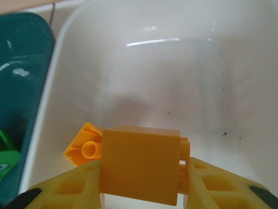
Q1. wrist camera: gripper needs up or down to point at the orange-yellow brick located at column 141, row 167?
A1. Up.

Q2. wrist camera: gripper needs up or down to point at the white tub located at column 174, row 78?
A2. Up.

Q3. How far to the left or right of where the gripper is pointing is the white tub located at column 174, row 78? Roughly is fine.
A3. Right 0.03m.

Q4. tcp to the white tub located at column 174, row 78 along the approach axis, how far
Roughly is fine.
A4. 0.10m.

